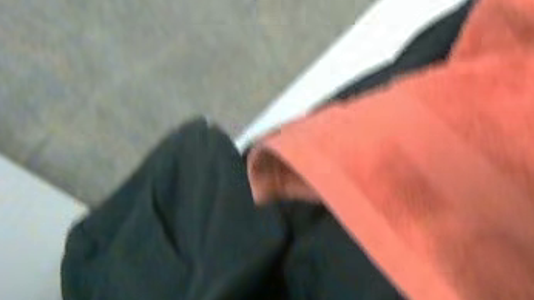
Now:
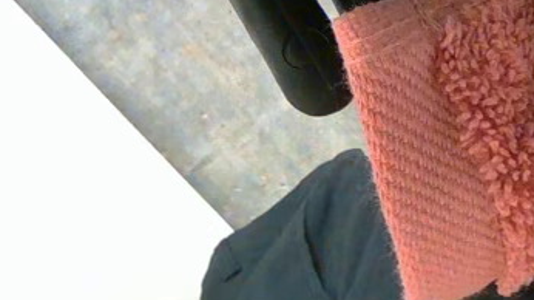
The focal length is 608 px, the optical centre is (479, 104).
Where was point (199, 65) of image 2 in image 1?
[12, 49]
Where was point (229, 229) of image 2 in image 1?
[81, 209]
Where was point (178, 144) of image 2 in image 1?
[6, 133]
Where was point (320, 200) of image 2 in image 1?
[167, 172]
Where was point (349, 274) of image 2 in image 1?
[200, 240]
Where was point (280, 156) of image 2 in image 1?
[123, 129]
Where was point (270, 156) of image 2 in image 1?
[113, 130]
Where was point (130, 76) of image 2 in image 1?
out of view
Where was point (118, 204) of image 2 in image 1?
out of view
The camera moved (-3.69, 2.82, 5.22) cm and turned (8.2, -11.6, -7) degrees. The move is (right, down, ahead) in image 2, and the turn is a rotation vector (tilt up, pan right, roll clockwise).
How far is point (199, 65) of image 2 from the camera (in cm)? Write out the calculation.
Match in image 1: (12, 49)
Lens distortion: too large to triangulate
Estimated depth ~ 61.0 cm
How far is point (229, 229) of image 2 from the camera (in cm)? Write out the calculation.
Match in image 1: (81, 209)
Lens distortion: too large to triangulate
Estimated depth ~ 62.0 cm
